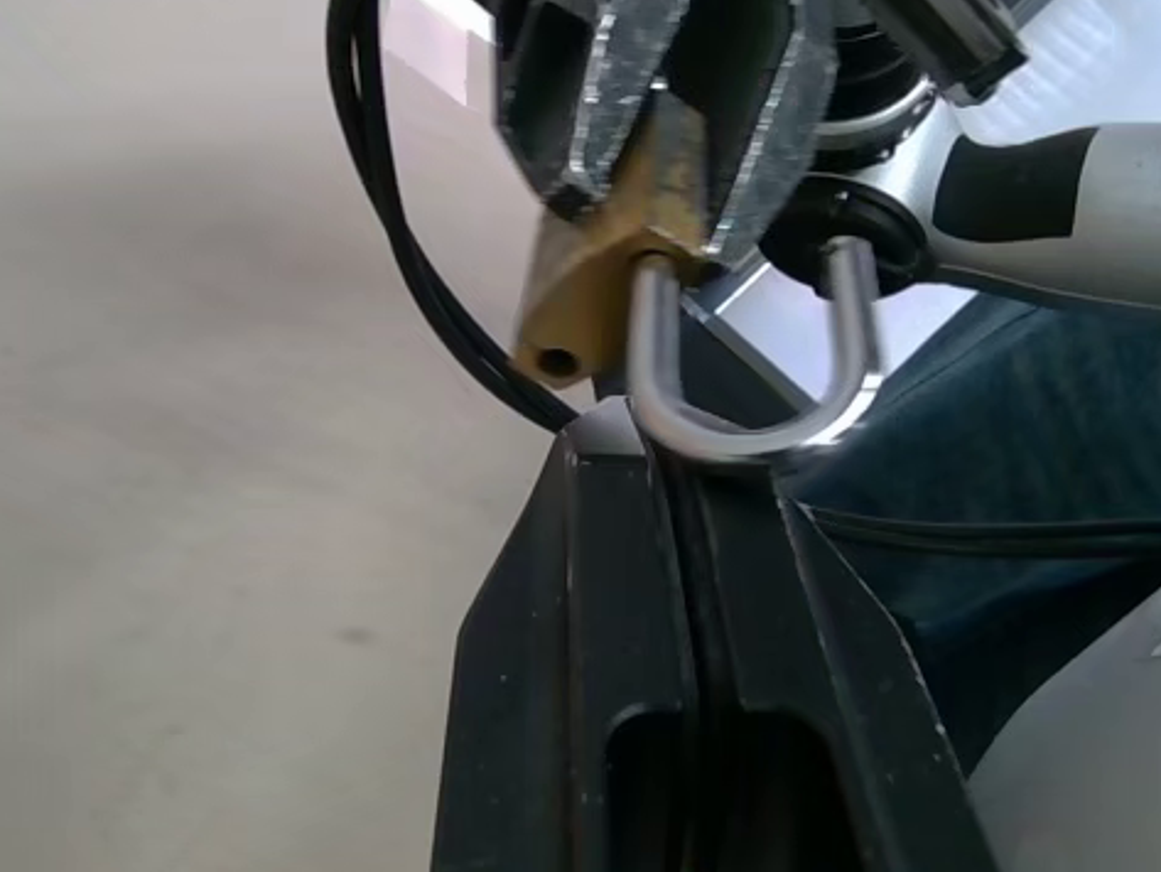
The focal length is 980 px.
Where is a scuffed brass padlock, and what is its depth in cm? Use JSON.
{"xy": [651, 214], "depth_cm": 8.3}
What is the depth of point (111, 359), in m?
0.255
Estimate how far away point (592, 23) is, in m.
0.088
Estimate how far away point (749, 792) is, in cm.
6.4
